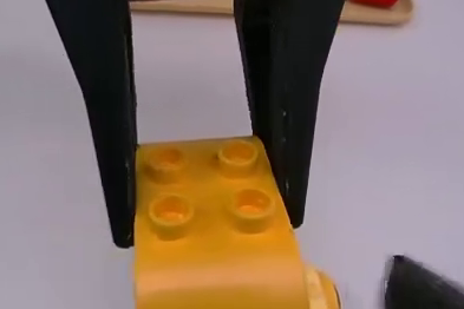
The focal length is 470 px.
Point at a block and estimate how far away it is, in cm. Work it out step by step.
Location: (223, 301)
Opposite edges: (134, 268), (300, 255)
Size in pixels = √((300 - 134)² + (268 - 255)²) = 167 px
True size ≈ 3.2 cm
Distance from the camera = focal length · true size / size in pixels = 470 · 3.2 / 167 = 9.0 cm
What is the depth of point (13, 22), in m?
0.45
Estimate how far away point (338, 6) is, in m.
0.09
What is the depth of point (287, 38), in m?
0.09
